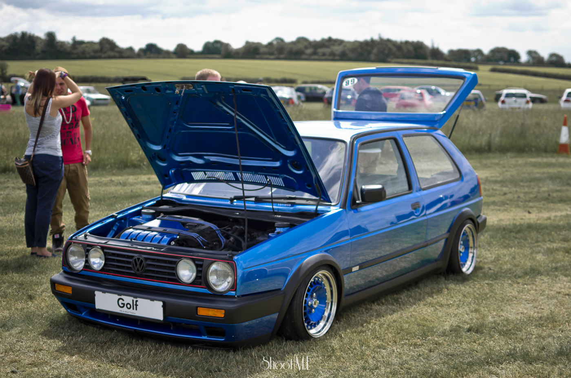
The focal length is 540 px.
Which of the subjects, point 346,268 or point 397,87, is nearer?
point 346,268

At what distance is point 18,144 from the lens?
11.1 metres

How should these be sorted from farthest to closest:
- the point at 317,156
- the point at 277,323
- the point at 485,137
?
the point at 485,137 → the point at 317,156 → the point at 277,323

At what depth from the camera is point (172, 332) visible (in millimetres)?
3363

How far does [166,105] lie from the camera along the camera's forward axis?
151 inches

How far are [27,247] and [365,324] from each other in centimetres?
358

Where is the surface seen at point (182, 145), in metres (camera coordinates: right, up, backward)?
(-0.80, 0.33, -4.15)

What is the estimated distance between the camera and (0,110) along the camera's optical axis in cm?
1483

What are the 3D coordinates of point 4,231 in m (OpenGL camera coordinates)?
(-3.49, -0.52, -6.66)

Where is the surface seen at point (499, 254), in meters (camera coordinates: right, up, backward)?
(2.47, -0.76, -6.19)

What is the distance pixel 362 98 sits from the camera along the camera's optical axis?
6516mm

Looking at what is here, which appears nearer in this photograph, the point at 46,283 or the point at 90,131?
the point at 46,283

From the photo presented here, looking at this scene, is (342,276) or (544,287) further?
(544,287)

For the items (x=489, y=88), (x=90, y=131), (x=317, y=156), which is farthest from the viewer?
(x=489, y=88)

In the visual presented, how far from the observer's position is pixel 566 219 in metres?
7.84

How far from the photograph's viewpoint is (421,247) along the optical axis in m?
4.77

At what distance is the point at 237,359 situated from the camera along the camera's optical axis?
338 centimetres

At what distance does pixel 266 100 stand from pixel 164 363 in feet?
5.74

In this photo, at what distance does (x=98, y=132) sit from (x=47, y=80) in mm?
7763

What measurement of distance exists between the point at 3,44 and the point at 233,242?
7378 cm

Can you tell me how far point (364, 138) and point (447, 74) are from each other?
6.97 feet

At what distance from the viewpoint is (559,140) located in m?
16.3

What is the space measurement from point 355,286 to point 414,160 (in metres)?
1.42
